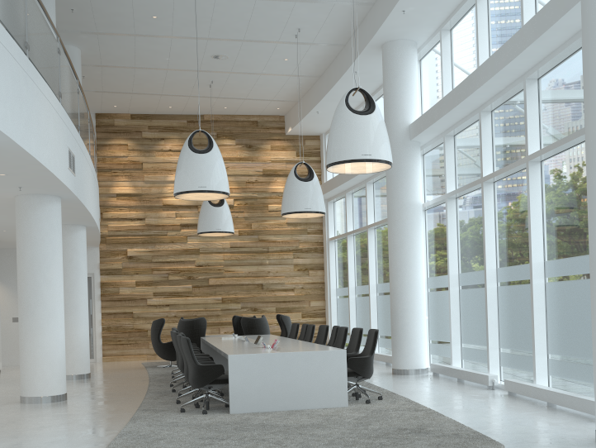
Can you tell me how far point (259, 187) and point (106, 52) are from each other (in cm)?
626

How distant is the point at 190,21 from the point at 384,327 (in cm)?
779

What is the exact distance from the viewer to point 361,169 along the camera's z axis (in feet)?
32.2

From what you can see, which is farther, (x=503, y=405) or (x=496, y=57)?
(x=496, y=57)

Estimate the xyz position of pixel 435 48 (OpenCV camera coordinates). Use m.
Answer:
(2.55, -3.23, 13.94)

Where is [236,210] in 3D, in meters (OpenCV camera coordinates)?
(-1.71, -0.36, 20.52)

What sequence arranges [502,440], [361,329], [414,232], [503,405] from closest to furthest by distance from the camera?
1. [502,440]
2. [503,405]
3. [361,329]
4. [414,232]

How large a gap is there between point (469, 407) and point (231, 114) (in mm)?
13694

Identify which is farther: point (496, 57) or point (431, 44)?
point (431, 44)

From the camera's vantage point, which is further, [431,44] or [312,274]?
[312,274]

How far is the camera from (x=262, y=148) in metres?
20.8

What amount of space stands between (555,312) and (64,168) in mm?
6896

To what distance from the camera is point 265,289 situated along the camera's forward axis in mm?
20367

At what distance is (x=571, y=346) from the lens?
8803mm

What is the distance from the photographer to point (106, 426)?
8.29 meters

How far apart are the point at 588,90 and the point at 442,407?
4169mm

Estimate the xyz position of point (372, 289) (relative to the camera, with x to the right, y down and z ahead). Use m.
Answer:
(1.78, 1.56, 17.32)

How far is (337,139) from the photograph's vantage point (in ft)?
31.0

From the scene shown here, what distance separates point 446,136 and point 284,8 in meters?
3.76

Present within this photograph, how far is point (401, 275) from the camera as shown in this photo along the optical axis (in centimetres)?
1336

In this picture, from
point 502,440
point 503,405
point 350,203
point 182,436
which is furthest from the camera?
point 350,203

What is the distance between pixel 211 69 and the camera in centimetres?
1697

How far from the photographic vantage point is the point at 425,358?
43.6 feet
